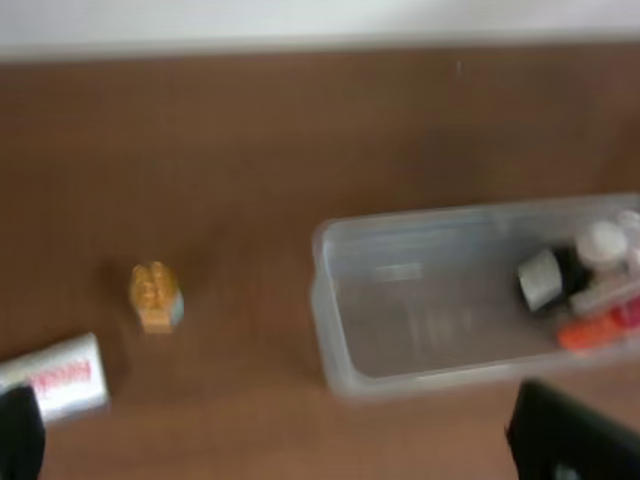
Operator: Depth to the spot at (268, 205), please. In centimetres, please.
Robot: 50.2 centimetres
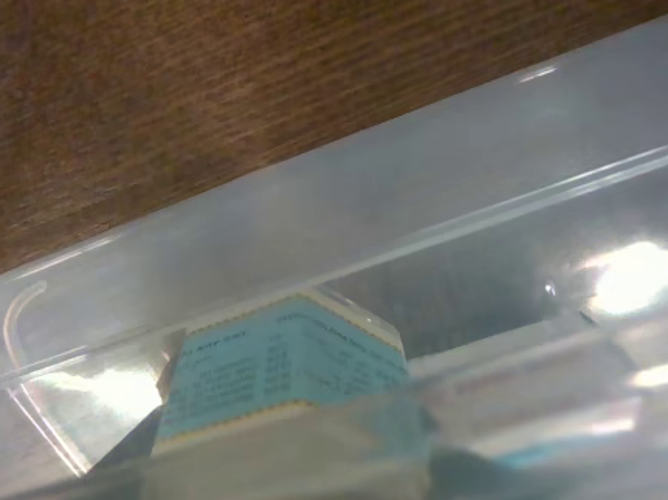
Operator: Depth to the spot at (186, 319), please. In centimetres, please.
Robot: 13.4 centimetres
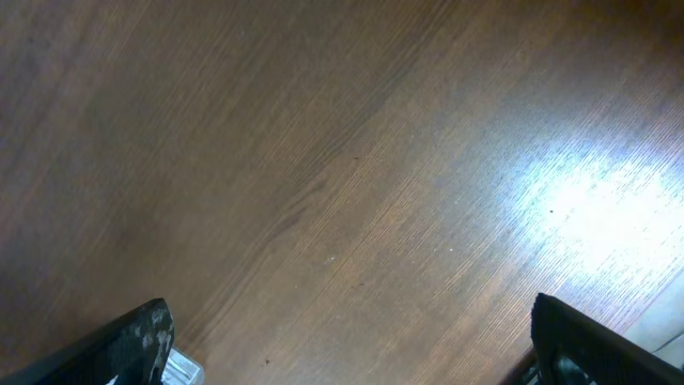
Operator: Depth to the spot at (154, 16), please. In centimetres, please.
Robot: 38.9 centimetres
